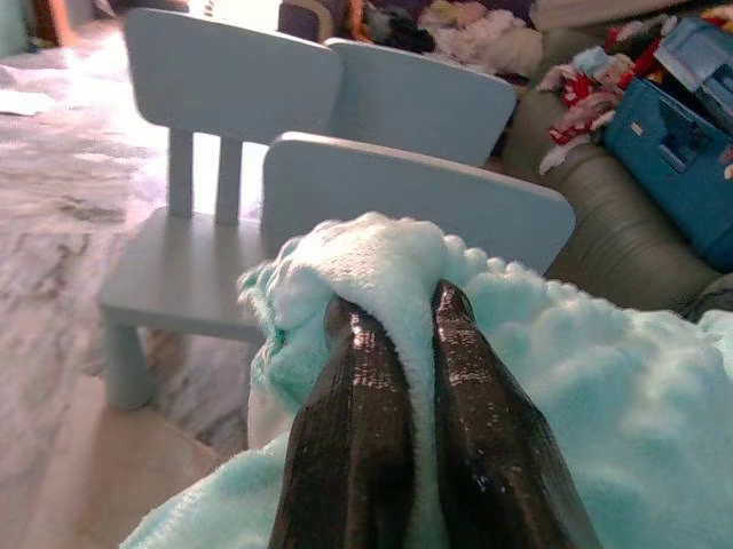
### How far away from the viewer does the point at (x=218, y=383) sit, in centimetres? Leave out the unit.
98.8

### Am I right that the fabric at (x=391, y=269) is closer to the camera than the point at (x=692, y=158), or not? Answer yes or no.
yes

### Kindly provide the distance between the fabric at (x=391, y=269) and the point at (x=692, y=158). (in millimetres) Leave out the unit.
1084

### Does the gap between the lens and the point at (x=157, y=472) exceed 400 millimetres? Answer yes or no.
yes

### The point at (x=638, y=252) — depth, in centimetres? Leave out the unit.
94.4

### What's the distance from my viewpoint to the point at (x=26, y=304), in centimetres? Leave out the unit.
103.4

